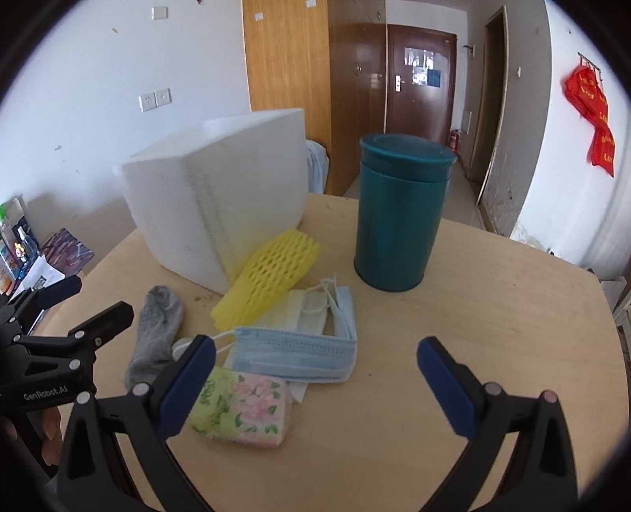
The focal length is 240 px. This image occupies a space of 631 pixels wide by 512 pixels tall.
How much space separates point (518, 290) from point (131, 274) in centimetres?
56.7

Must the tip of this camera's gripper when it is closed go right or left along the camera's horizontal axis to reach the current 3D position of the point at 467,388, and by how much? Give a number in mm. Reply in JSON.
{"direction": "right", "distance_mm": 52}

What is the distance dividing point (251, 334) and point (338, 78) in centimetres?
161.6

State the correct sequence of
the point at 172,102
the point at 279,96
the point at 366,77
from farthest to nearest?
the point at 366,77, the point at 279,96, the point at 172,102

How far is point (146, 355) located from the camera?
176mm

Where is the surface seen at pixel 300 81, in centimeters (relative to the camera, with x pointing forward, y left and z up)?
(113.9, 9.3, 113.0)

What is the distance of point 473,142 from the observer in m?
1.99

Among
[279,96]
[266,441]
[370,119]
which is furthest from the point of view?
[370,119]

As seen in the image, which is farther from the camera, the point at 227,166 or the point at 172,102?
the point at 172,102

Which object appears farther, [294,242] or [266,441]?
[294,242]

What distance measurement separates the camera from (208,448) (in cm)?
14.2

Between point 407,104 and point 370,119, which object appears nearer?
point 370,119

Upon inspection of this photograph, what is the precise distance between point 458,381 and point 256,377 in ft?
0.48

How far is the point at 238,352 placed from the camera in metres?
0.18

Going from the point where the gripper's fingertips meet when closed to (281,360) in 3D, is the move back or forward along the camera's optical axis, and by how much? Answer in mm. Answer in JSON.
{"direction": "forward", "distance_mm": 46}

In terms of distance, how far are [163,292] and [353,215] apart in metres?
0.29

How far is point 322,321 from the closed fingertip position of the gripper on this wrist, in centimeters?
9.9

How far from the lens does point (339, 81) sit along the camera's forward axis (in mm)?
1210

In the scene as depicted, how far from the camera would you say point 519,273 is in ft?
0.88

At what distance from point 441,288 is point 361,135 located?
2.21 meters

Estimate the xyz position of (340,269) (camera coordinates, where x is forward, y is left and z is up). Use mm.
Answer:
(286, -28, -1)

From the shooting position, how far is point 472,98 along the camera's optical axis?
1919 millimetres

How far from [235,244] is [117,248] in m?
0.33

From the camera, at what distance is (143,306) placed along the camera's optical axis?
249 millimetres

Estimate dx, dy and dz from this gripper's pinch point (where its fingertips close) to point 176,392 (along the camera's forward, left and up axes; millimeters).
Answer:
(-62, 51, -8)

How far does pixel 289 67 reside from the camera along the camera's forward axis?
1087mm

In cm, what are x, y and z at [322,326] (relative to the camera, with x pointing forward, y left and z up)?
(22.2, -0.6, -5.5)
